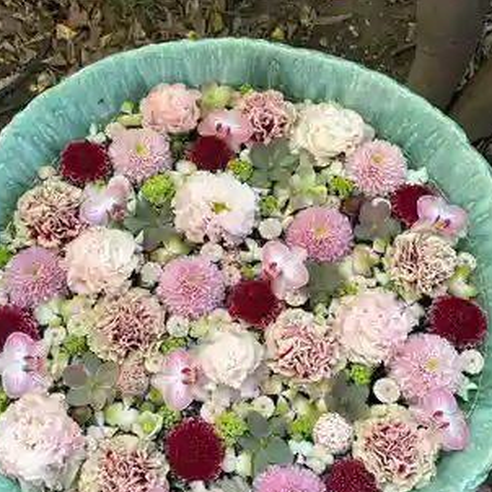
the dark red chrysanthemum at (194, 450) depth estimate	104 cm
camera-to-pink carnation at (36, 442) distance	103 cm
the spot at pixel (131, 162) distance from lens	113 cm
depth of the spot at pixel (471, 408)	109 cm
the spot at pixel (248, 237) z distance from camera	113 cm
